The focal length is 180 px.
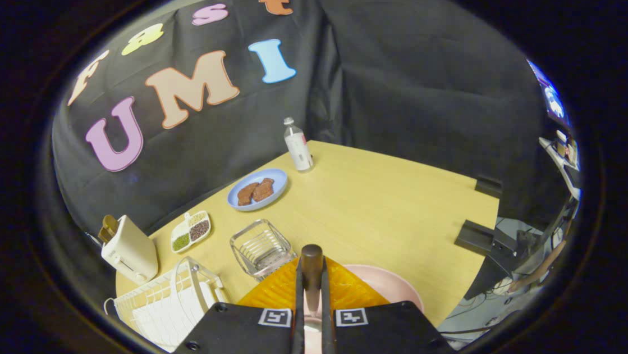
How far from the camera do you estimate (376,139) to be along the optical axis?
41.37 inches

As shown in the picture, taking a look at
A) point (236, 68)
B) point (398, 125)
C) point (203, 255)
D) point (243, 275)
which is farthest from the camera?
point (398, 125)

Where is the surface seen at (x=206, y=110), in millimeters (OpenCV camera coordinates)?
(-456, -334, 644)

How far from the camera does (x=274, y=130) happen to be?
0.866m

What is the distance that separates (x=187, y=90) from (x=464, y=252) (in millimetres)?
1029

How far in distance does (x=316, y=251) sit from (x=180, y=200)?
84.0 centimetres

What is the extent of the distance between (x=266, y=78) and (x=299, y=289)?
934 mm

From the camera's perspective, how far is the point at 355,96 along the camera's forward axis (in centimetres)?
98.7

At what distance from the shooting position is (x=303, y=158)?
1.983 feet

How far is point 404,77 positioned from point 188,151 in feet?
3.562

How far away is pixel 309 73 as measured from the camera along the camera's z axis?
2.788 feet

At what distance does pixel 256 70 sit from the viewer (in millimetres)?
704

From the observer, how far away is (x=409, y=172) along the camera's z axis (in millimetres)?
476

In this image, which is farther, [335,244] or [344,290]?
[335,244]

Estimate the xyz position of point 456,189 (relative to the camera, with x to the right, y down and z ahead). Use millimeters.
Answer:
(352, 26, 353)

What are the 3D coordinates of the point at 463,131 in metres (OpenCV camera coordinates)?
(0.710, -0.267, 0.631)

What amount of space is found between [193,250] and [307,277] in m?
0.455

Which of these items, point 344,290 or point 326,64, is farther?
point 326,64

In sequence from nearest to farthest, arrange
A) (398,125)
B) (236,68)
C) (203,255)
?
(203,255)
(236,68)
(398,125)

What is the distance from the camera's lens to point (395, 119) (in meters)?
0.889

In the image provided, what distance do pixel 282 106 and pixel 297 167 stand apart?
44.3cm

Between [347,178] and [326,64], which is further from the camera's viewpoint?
[326,64]

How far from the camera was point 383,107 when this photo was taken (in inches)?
35.56
